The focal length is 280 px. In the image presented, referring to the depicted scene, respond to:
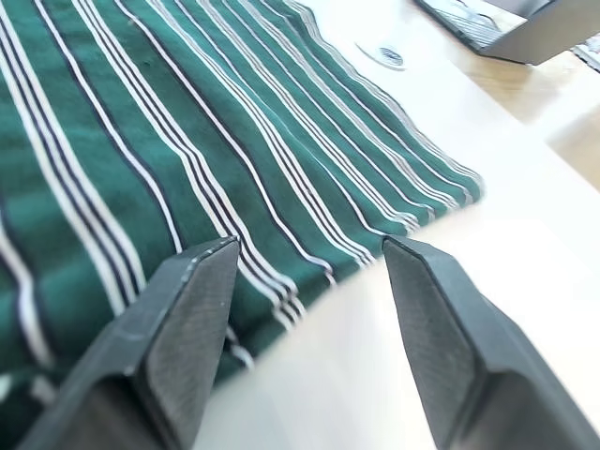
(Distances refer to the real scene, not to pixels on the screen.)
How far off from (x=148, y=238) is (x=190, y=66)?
0.105 m

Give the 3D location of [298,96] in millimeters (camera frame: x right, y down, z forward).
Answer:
(-4, -94, 192)

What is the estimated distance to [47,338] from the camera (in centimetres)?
7.1

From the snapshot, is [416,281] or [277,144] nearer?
[416,281]

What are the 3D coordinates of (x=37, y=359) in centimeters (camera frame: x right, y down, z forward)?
(-6.6, 3.1, 7.0)

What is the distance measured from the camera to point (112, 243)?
8.6cm

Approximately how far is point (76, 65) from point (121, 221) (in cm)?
8.6

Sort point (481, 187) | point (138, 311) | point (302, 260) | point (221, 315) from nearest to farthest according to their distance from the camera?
point (138, 311) < point (221, 315) < point (302, 260) < point (481, 187)

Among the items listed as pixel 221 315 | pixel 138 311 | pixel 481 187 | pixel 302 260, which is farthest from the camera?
pixel 481 187

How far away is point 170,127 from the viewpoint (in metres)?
0.122

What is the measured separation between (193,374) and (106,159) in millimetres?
81

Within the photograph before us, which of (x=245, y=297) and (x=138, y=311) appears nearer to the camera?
(x=138, y=311)

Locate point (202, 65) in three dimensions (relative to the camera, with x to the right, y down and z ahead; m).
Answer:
(-0.054, -0.091, 0.152)

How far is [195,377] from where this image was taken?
0.217 ft

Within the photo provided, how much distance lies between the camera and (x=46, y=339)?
2.78 inches

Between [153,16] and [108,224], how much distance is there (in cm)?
14.8

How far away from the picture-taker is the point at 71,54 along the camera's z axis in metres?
0.123

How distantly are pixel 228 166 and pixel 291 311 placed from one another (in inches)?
2.60

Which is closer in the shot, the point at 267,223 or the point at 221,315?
the point at 221,315

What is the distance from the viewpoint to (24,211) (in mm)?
81

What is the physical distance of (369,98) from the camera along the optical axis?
0.718ft

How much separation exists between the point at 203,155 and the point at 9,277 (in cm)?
7.4

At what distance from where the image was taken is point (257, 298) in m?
0.097
